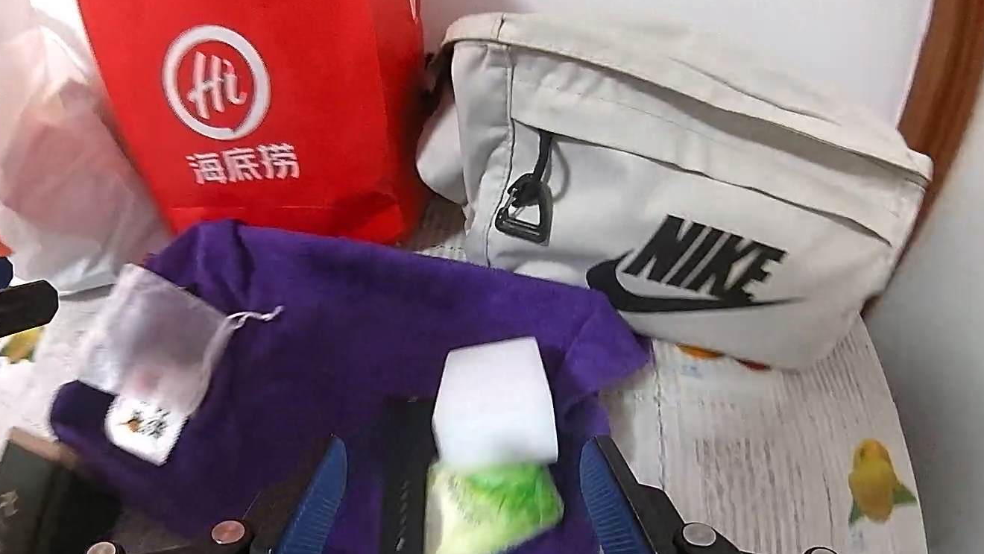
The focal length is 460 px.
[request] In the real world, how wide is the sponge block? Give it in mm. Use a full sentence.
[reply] The width of the sponge block is 52mm.
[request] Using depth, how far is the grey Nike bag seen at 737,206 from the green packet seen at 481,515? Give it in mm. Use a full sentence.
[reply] As the crow flies, the grey Nike bag seen at 737,206 to the green packet seen at 481,515 is 206mm.
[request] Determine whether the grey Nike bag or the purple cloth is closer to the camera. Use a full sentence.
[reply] In this photo, of the grey Nike bag and the purple cloth, the one closer to the camera is the grey Nike bag.
